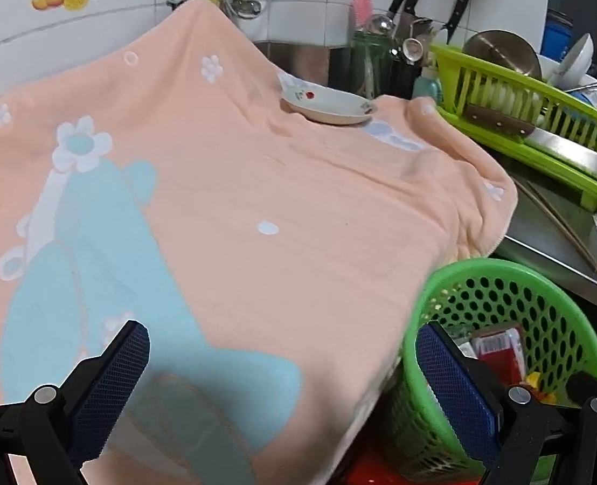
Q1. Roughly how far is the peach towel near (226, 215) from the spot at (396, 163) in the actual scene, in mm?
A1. Around 256 millimeters.

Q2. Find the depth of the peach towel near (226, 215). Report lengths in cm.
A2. Around 33.5 centimeters.

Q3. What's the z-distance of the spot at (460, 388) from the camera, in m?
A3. Around 0.079 meters.

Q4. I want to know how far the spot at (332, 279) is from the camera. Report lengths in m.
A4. Around 0.279 meters.

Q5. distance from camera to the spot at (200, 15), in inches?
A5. Around 17.6 inches.

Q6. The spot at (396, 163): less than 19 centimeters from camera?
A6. No.

